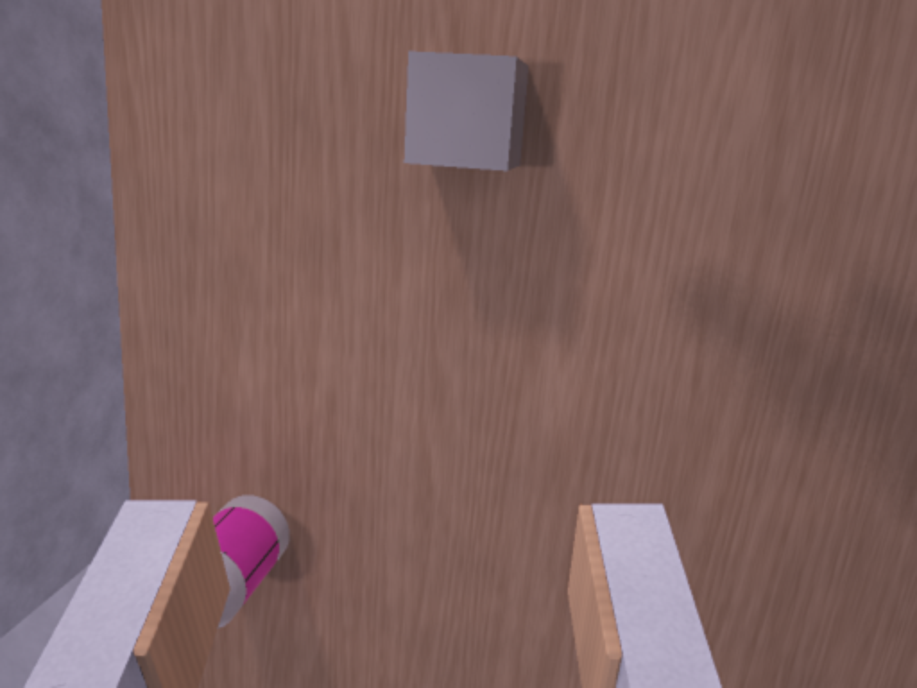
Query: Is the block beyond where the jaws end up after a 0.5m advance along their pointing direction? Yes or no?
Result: No.
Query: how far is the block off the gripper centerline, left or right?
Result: Right 0.012m.
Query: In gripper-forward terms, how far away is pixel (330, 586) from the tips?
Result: 0.220m.
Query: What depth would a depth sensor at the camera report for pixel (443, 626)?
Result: 0.448m.
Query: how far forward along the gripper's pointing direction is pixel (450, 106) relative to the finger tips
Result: 0.238m.
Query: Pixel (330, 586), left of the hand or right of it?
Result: Left.
